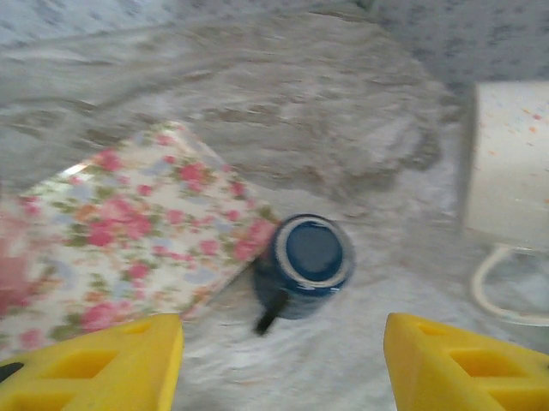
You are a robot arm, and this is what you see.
To fit around the blue mug, the fingers should spread 2.8 inches.
Of the floral tray and the blue mug, the one in front from the camera's view is the blue mug.
The longest side of the blue mug is approximately 4.4 inches.
